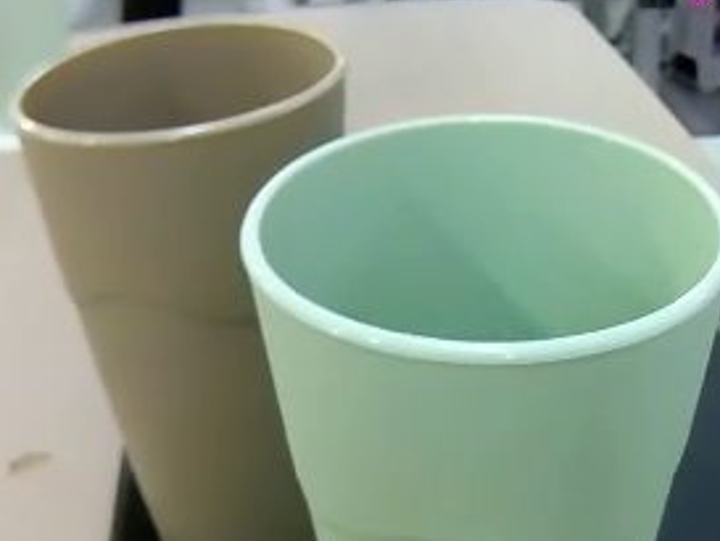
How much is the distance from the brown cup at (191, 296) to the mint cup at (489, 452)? Around 107 millimetres.
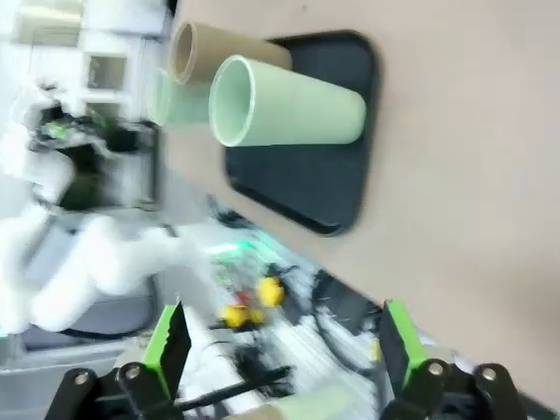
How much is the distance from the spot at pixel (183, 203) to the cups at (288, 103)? Around 3188 millimetres.
